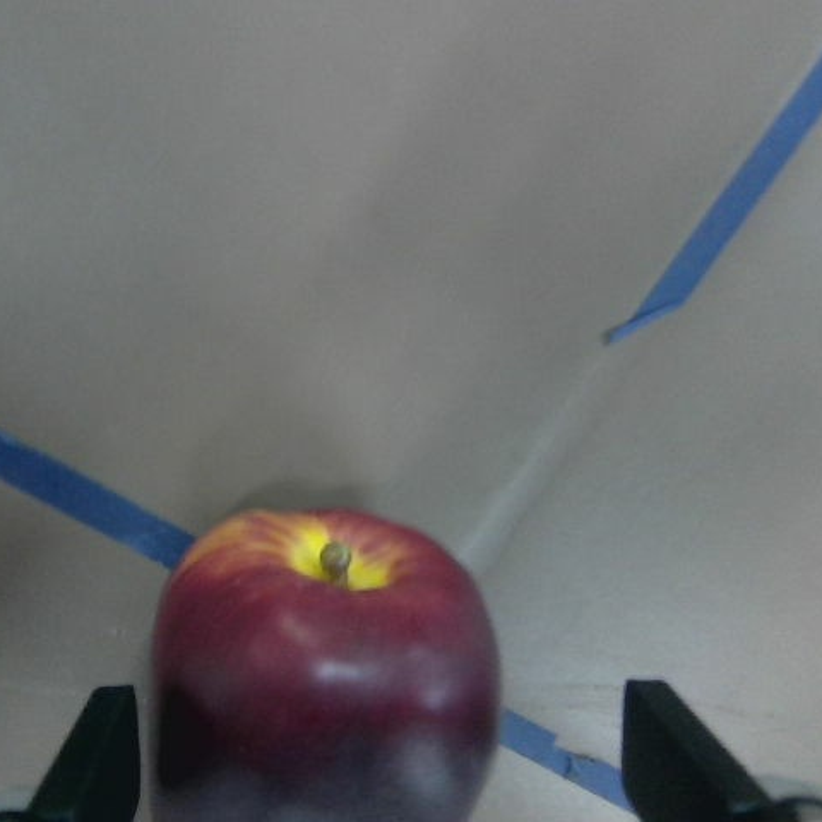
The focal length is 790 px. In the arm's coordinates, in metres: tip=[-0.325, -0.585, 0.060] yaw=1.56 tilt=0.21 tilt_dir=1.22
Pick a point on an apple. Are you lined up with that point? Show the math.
Apple: at (326, 655)
Where the gripper would land: (362, 676)
Gap right in the image ≈ -0.008 m
Gap up in the image ≈ 0.004 m
Image right, in the arm's axes = (cos(yaw), sin(yaw)) = (cos(1.56), sin(1.56)) = (0.011, 1.000)
Image up, in the arm's axes = (-sin(yaw), cos(yaw)) = (-1.000, 0.011)
Move = gap right * image right + gap up * image up = -0.008 * (0.011, 1.000) + 0.004 * (-1.000, 0.011) = (-0.004, -0.008) m
Goal = tip + move = (-0.325, -0.585) + (-0.004, -0.008) = (-0.329, -0.593) m
Distance to move = sqrt((-0.004)^2 + (-0.008)^2) = 0.009 m
Lined up (within 0.02 m)? 0.009 < 0.02, so yes
